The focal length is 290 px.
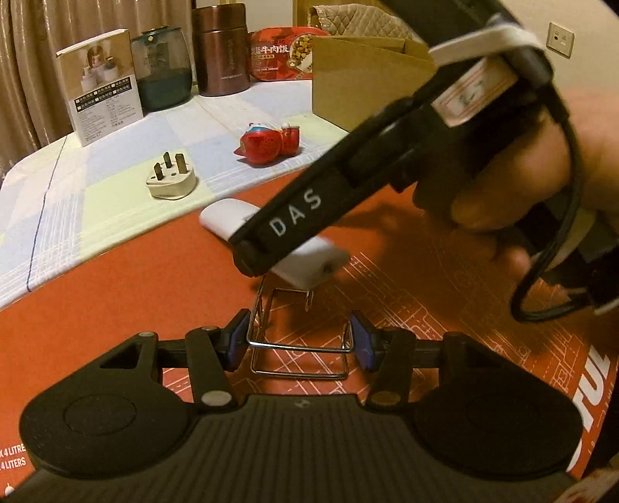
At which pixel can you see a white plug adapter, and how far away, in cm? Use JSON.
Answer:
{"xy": [172, 182], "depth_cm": 26.1}

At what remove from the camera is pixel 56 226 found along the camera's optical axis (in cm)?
24.2

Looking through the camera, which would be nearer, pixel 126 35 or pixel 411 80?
pixel 411 80

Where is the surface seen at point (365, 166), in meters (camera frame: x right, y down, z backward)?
(0.020, -0.025, -0.087)

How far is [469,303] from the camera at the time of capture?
0.186 metres

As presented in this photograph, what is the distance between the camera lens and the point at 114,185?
0.959 ft

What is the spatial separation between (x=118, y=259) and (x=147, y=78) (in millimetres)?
388

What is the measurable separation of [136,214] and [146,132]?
22.2cm

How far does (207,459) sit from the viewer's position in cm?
4.1

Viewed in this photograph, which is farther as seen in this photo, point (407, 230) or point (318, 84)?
point (318, 84)

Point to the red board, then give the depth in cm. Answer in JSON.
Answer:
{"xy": [135, 279], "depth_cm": 20.2}

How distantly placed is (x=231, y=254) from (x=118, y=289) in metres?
0.098

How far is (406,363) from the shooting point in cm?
7.6

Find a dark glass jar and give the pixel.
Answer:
[163, 70]

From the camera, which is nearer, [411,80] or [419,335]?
[419,335]

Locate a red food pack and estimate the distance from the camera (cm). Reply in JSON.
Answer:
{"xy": [282, 54], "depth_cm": 53.4}

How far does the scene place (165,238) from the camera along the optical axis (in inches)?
9.24

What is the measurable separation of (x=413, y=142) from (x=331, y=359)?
129 mm

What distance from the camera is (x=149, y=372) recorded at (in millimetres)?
67

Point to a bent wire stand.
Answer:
[300,354]

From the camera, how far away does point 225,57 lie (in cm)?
45.3

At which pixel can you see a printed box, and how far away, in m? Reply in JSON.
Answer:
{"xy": [101, 85], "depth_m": 0.343}

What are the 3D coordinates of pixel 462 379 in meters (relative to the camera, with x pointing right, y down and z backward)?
(0.041, 0.034, -0.060)
